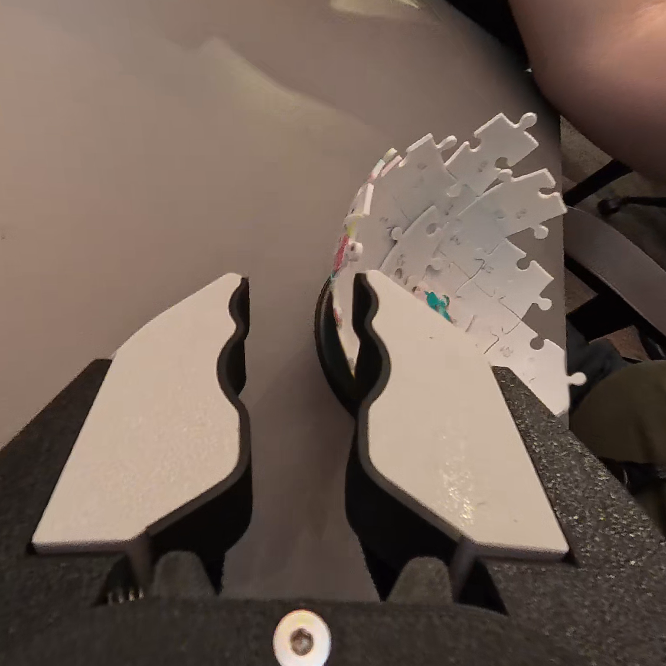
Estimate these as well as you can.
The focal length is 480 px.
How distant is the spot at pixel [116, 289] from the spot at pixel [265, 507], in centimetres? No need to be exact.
Roughly 9 cm.

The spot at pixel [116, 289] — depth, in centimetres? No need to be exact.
Roughly 17 cm.

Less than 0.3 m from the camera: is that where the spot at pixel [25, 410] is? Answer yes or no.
Yes.

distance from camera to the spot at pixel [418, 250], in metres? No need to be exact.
Roughly 0.20 m.

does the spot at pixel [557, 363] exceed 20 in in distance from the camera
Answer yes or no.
No.

